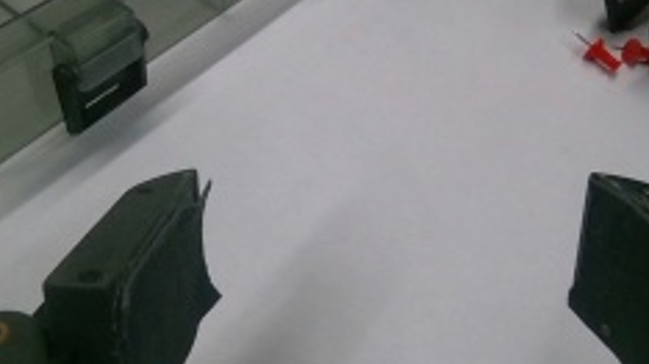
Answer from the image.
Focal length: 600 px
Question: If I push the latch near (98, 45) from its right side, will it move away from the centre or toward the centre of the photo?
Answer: Away from the centre.

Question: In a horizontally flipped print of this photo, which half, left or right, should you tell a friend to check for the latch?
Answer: Right.

